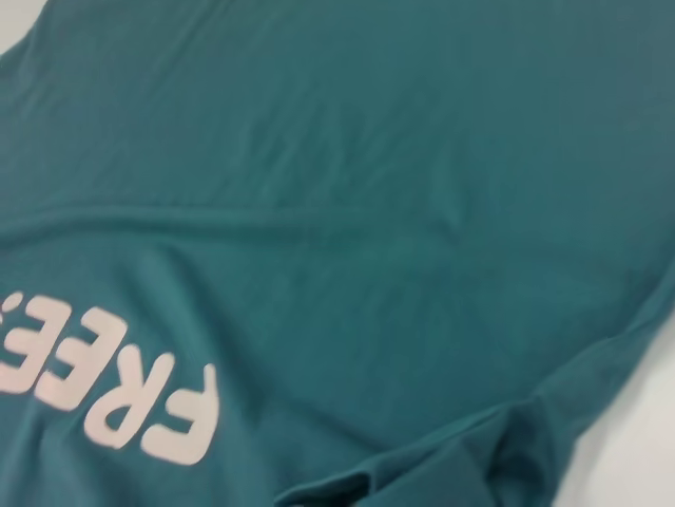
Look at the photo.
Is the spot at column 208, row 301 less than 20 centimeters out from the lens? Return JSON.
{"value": false}
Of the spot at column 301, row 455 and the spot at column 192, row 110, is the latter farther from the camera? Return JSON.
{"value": true}
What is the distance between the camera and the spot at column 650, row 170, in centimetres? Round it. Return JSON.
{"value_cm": 30}
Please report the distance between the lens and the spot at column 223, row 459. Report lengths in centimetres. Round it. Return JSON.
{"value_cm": 28}
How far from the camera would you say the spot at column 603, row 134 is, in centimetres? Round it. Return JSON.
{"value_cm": 32}
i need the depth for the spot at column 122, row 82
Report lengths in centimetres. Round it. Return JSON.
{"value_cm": 46}
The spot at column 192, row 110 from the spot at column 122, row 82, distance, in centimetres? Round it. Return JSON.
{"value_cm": 8}
